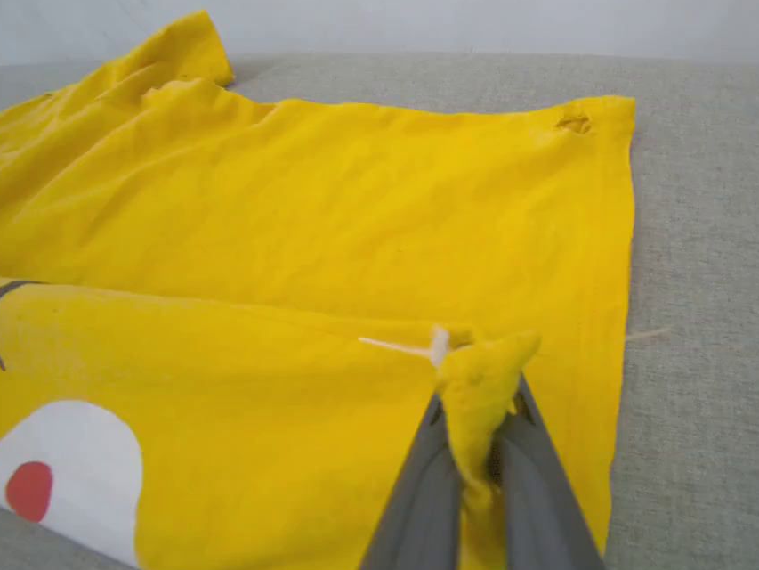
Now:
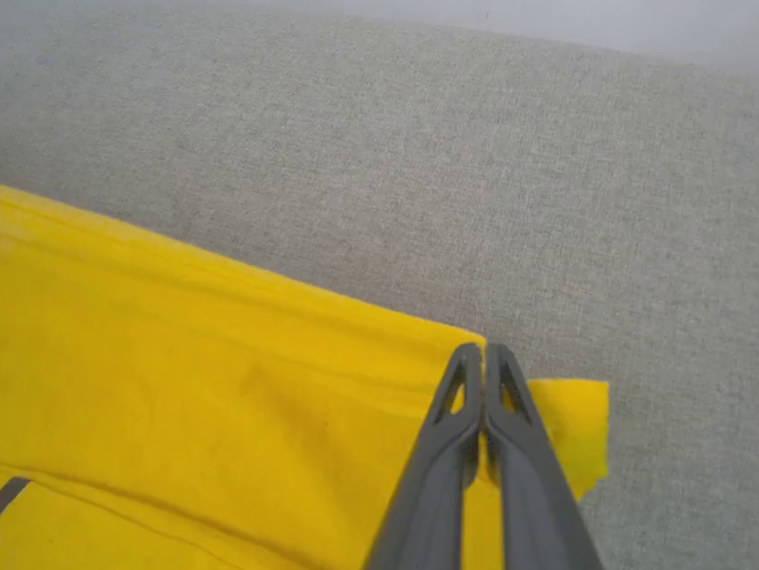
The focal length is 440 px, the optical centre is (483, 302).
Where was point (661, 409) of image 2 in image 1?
[698, 333]
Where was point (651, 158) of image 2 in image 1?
[646, 125]
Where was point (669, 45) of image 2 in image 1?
[644, 58]
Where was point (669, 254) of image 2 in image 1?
[678, 200]
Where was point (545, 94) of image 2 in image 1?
[538, 88]
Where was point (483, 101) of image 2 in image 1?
[481, 97]
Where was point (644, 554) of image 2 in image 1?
[707, 473]
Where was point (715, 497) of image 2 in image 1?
out of view
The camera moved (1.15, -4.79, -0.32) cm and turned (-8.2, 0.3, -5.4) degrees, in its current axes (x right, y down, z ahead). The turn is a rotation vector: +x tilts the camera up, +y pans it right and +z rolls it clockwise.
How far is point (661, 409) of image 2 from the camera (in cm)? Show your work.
Match in image 1: (698, 333)
Lens distortion: small
Corrected for the turn = (698, 333) rotated by (8.2, -0.3, 5.4) degrees = (694, 290)
Disparity in y = 290 - 409 = -119 px
Pixels from centre = 290 - 302 = -12 px
Depth = (focal length × move down - pixels from centre × move ahead) / disparity = (440 × (-4.79) - (-12) × (-0.32)) / (-119) = (-2107.6 - 3.84) / (-119) = -2111.44 / (-119) = 17.7 cm
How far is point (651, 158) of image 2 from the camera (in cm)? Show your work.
Match in image 1: (646, 125)
Lens distortion: small
Corrected for the turn = (646, 125) rotated by (8.2, -0.3, 5.4) degrees = (675, 65)
Disparity in y = 65 - 158 = -93 px
Pixels from centre = 65 - 302 = -237 px
Depth = (focal length × move down - pixels from centre × move ahead) / disparity = (440 × (-4.79) - (-237) × (-0.32)) / (-93) = (-2107.6 - 75.84) / (-93) = -2183.44 / (-93) = 23.5 cm
